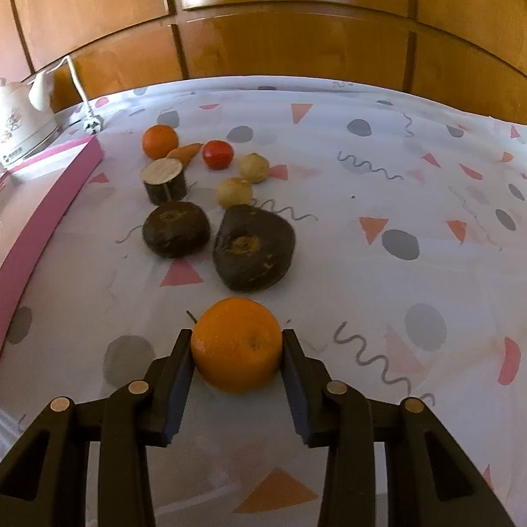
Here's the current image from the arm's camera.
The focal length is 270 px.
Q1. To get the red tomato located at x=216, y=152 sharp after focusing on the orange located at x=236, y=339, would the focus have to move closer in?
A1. no

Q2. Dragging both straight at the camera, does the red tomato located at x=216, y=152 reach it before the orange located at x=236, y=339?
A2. no

